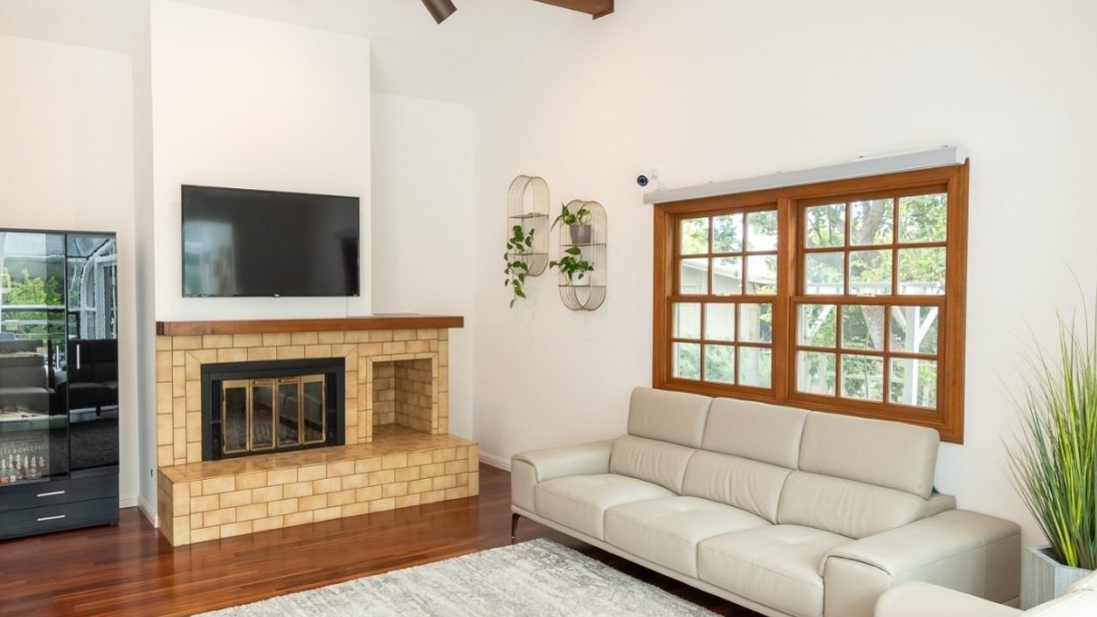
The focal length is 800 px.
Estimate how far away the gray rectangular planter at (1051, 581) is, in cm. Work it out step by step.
Endpoints: (1022, 570), (1090, 570)
True span: about 23.9 cm
Apparent span = 1090 - 1022 = 68 px
Distance from the camera = focal length * true span / apparent span = 800 * 23.9 / 68 = 281.2 cm
